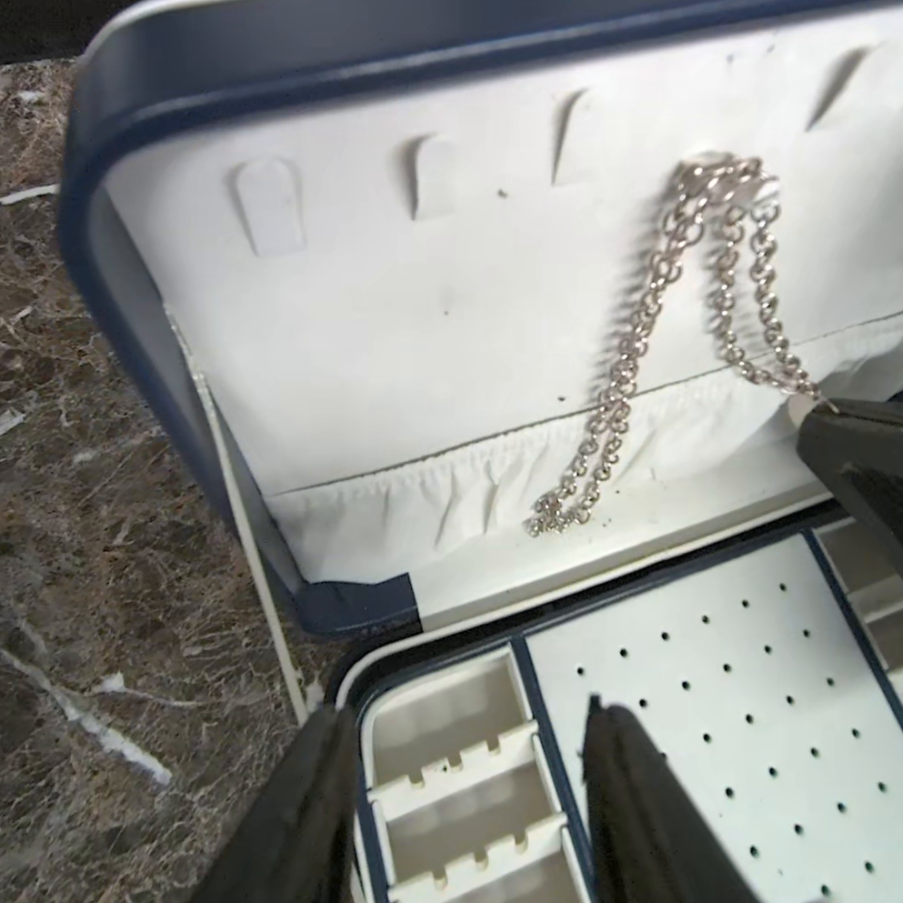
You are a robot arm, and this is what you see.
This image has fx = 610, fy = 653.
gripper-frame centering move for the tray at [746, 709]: Right 0.086 m; down 0.082 m
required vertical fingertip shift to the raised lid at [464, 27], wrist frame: Up 0.091 m
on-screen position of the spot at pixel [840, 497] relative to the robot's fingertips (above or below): Above
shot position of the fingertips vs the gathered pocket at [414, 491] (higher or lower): Lower
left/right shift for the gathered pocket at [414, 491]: Left 0.015 m
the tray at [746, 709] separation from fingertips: 0.136 m
